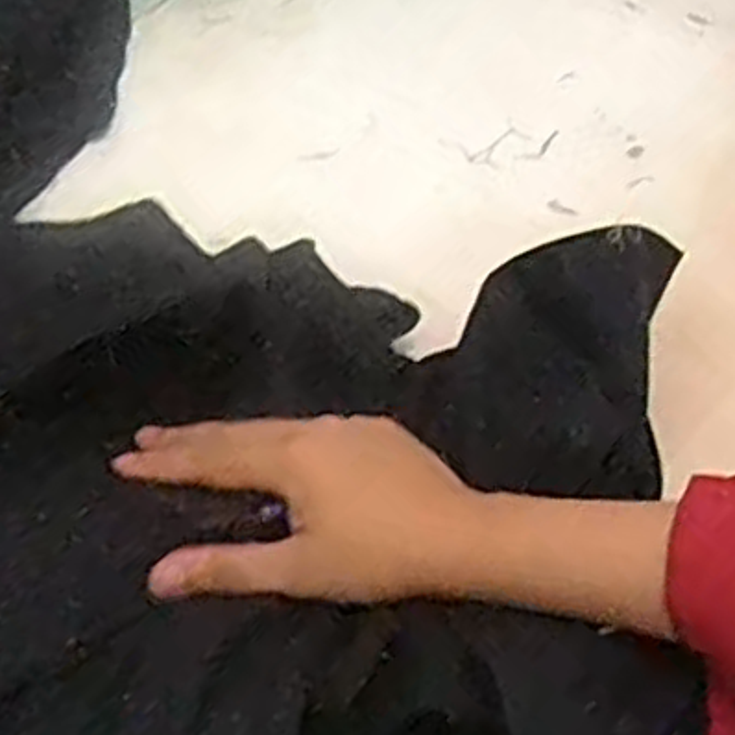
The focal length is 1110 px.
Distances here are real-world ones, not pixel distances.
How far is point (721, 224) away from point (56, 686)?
0.400m

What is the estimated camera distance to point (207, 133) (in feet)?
2.423

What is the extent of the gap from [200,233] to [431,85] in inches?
7.39

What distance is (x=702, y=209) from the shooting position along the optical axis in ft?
2.021

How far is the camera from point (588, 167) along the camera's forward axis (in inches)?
26.20

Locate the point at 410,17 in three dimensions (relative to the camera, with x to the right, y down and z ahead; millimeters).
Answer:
(31, -259, 803)

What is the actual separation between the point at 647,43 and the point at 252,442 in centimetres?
44.2

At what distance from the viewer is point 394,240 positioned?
666 millimetres

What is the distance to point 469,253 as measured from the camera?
63.7cm

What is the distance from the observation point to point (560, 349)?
0.502m

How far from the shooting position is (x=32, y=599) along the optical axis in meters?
0.441

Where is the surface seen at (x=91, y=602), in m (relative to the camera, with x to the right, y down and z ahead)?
(-0.097, 0.082, 0.443)

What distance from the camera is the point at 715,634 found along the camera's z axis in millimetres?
412

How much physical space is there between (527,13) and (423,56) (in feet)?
0.293

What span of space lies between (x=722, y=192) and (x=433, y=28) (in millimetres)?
277

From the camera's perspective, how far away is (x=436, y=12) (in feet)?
2.639

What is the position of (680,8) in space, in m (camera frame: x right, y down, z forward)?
(0.230, -0.265, 0.775)

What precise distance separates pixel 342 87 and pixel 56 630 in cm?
43.6
